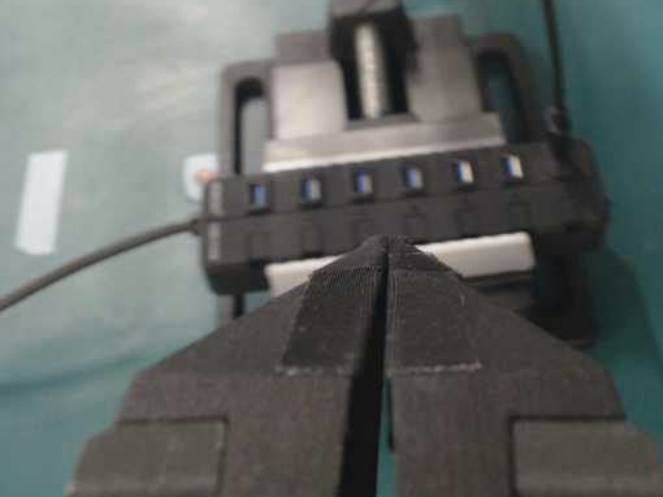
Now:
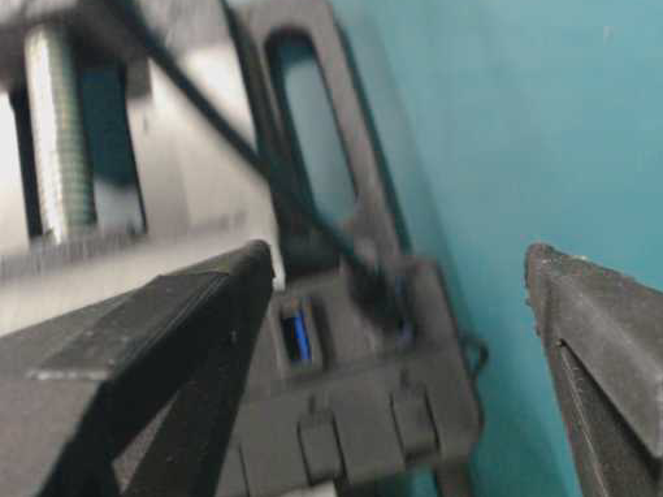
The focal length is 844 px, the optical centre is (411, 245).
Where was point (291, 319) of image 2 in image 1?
[505, 159]
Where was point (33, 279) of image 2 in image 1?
[367, 127]
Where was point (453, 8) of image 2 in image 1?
[594, 54]
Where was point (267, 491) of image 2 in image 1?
[488, 231]
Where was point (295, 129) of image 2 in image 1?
[492, 107]
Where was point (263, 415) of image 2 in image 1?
[490, 197]
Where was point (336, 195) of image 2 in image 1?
[514, 144]
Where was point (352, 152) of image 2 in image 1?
[528, 118]
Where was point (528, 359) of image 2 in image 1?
[627, 241]
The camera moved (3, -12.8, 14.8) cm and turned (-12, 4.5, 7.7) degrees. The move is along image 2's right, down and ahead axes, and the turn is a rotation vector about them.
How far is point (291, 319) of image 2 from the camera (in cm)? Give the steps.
In image 1: (505, 159)
Lens distortion: small
Without the rotation = (505, 159) rotated by (12, -4.5, -7.7) degrees = (416, -33)
Shift in y = -33 - 319 = -352 px
Pixels from centre = -33 - 245 = -278 px
Depth = (focal length · move down - pixels from centre · move ahead) / shift = (844 · (-12.8) - (-278) · 14.8) / (-352) = (-10803.2 - (-4114.4)) / (-352) = -6688.8 / (-352) = 19.0 cm
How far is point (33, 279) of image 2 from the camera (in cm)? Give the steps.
In image 1: (367, 127)
Lens distortion: small
Without the rotation = (367, 127) rotated by (12, -4.5, -7.7) degrees = (267, -51)
Shift in y = -51 - 279 = -330 px
Pixels from centre = -51 - 245 = -296 px
Depth = (focal length · move down - pixels from centre · move ahead) / shift = (844 · (-12.8) - (-296) · 14.8) / (-330) = (-10803.2 - (-4380.8)) / (-330) = -6422.4 / (-330) = 19.5 cm
